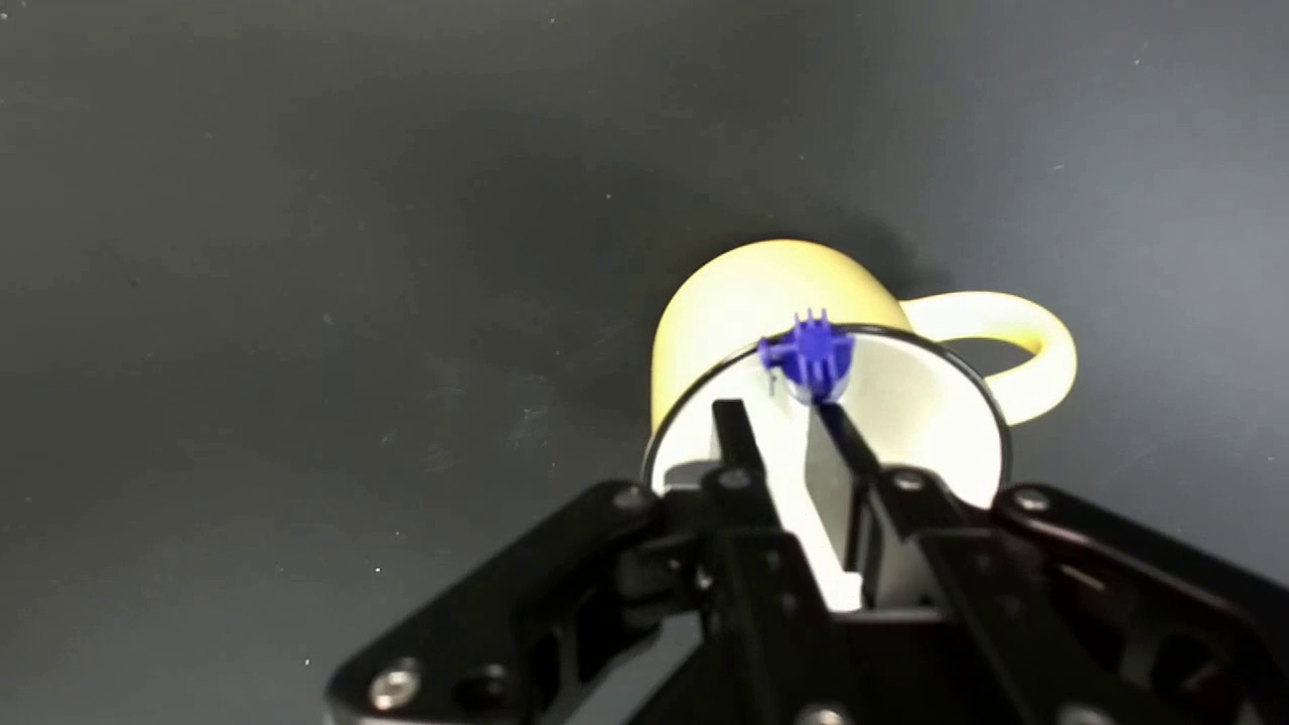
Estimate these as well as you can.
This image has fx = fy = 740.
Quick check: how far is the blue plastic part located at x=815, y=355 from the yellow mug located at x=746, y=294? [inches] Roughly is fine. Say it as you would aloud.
two inches
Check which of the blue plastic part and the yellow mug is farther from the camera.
the yellow mug
